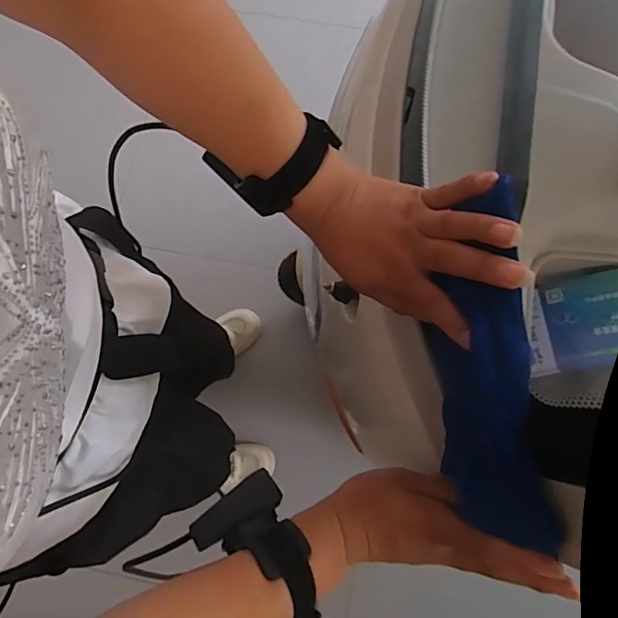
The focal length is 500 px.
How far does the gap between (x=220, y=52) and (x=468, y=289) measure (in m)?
0.198

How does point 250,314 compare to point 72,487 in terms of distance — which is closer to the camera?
point 72,487

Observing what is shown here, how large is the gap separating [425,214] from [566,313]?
28.4 centimetres

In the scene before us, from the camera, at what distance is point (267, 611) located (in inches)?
11.95

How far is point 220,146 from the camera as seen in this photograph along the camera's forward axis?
12.42 inches

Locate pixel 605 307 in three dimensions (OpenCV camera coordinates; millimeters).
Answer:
(306, -2, 518)

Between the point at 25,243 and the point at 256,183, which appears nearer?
the point at 25,243

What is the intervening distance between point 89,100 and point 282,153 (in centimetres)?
65.5

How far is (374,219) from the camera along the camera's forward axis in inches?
13.84

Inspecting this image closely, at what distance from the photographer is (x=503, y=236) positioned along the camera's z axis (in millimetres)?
283

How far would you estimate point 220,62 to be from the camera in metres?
0.282

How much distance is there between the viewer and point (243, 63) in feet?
0.942

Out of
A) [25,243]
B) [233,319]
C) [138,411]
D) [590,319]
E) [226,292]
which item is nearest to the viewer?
[25,243]

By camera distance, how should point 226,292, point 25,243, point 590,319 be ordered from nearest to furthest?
point 25,243
point 590,319
point 226,292

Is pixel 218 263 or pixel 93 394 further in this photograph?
pixel 218 263

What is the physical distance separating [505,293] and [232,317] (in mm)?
1035

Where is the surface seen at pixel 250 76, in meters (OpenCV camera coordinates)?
(-0.034, -0.134, 0.290)

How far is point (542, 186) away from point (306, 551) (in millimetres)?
402

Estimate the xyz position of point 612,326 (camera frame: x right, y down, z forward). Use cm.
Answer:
(30.8, 1.8, 50.9)

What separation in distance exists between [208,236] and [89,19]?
114.4 centimetres

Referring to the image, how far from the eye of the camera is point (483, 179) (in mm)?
307

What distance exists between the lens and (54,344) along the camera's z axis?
0.716 feet

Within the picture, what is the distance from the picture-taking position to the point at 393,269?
0.345 metres
